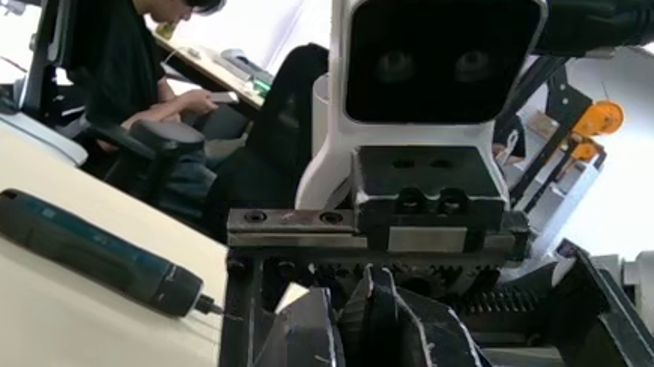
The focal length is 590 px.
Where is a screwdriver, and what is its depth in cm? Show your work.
Position in the image: (32, 221)
Edge pixels: (96, 280), (117, 237)
Apparent span = √((117 - 96)² + (280 - 237)²) = 48 px
True span ≈ 3.9 cm
Distance from the camera = focal length · true span / apparent span = 590 · 3.9 / 48 = 47.9 cm
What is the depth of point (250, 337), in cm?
13.0
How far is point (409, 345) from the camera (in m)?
0.07
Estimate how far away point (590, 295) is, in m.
0.13
